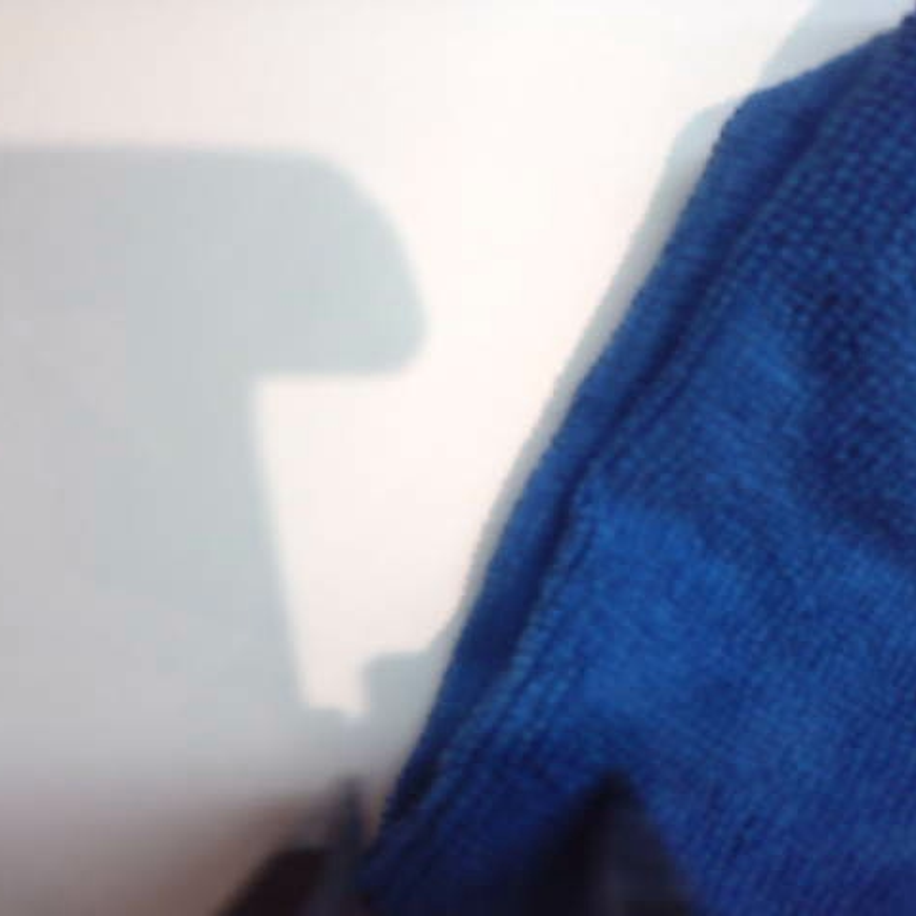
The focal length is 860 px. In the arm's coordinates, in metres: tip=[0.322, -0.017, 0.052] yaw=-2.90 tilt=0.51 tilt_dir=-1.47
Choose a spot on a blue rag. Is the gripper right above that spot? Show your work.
Blue rag: pixel (823, 592)
Spot straight below the gripper: (485, 794)
Gap right in the picture ≈ 0.042 m
Gap up in the picture ≈ 0.023 m
Picture right, in the arm's axes = (cos(yaw), sin(yaw)) = (cos(-2.90), sin(-2.90)) = (-0.971, -0.239)
Picture up, in the arm's axes = (-sin(yaw), cos(yaw)) = (0.239, -0.971)
Move = gap right · picture right + gap up · picture up = 0.042 · (-0.971, -0.239) + 0.023 · (0.239, -0.971) = (-0.035, -0.032) m
New position = tip + move = (0.322, -0.017) + (-0.035, -0.032) = (0.287, -0.049) m
Length of the move = √((-0.035)² + (-0.032)²) = 0.047 m
Lined up (within 0.02 m)? 0.047 ≥ 0.02, so no
